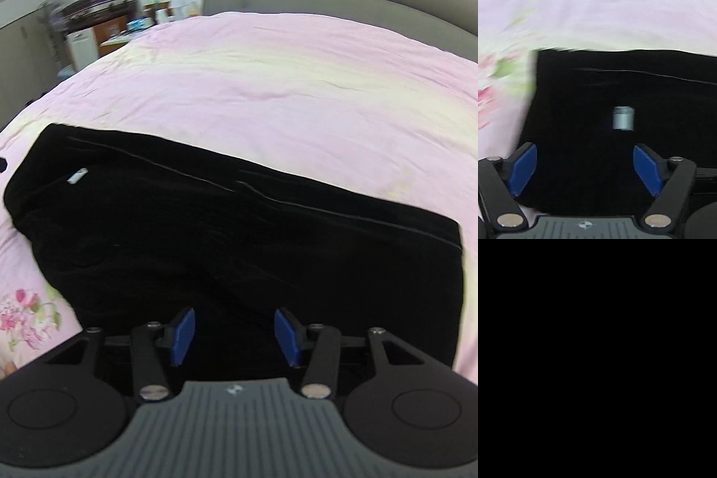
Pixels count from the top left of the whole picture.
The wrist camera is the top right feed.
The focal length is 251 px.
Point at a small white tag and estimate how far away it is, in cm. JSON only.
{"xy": [623, 118], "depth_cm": 31.2}
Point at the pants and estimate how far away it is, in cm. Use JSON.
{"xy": [685, 105], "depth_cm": 32.1}
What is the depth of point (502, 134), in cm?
30.7
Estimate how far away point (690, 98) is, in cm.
32.7
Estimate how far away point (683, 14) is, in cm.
44.5
